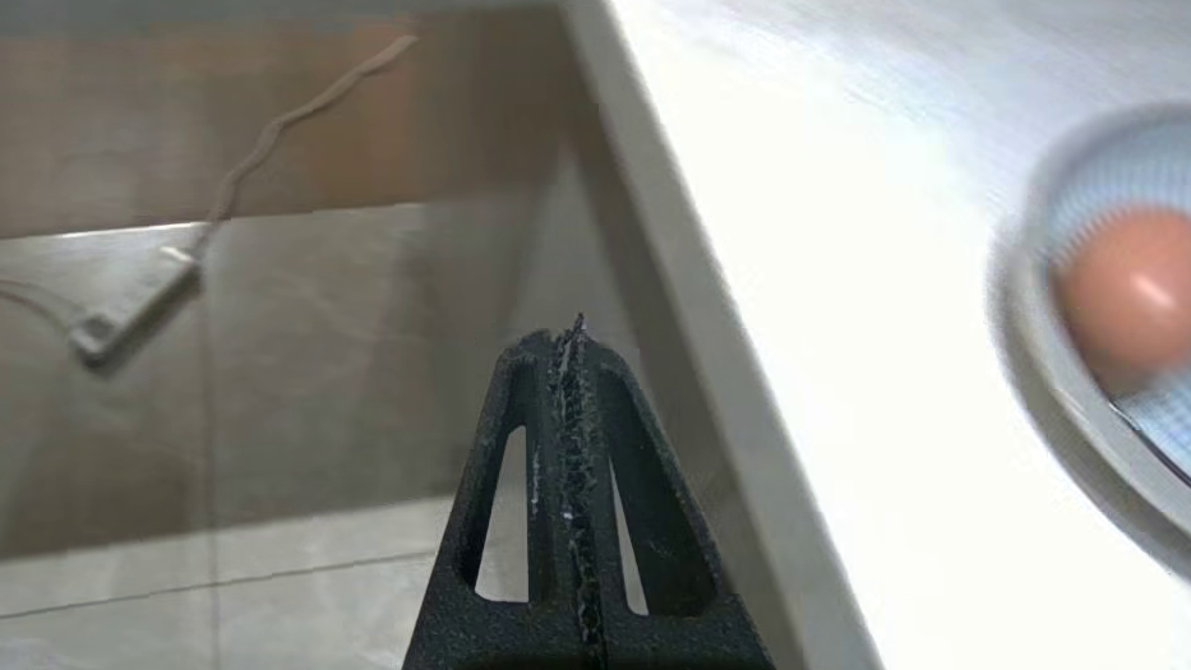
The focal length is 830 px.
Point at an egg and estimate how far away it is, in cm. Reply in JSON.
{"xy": [1141, 295], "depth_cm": 25.1}
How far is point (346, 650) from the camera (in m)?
1.014
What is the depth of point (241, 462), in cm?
112.8
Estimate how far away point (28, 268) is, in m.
1.261
